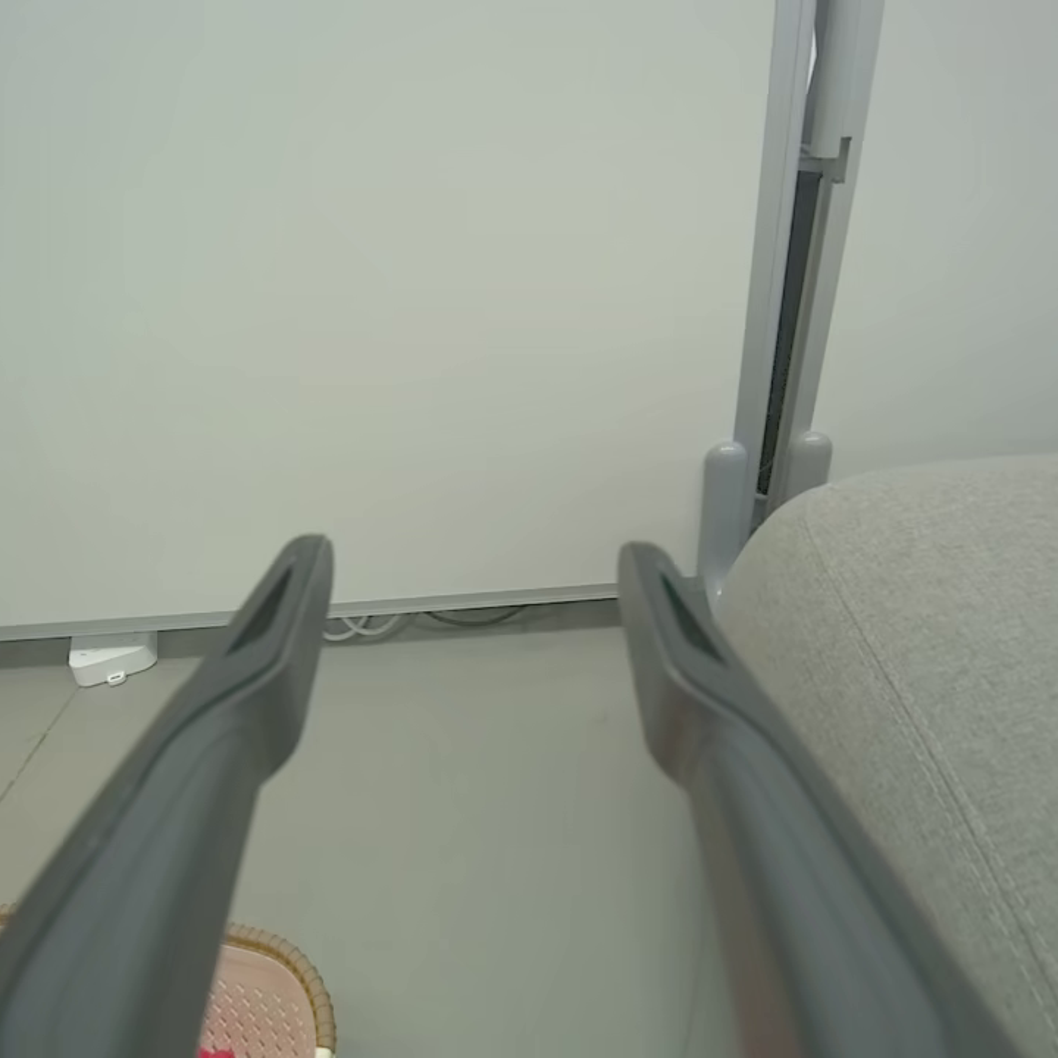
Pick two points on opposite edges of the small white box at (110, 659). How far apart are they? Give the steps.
Real size ≈ 9.5 cm
Endpoints: (69, 662), (156, 656)
Size in pixels = √((156 - 69)² + (662 - 656)²) = 87 px
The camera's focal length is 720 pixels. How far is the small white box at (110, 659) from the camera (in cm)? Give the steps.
Distance from the camera = focal length × real size / size in pixels = 720 × 9.5 / 87 = 78.6 cm
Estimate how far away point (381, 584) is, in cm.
77.5
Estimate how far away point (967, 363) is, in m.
0.642
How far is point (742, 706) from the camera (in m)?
0.074
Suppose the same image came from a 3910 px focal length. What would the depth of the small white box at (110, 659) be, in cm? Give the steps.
Distance from the camera = focal length × real size / size in pixels = 3910 × 9.5 / 87 = 427.0 cm
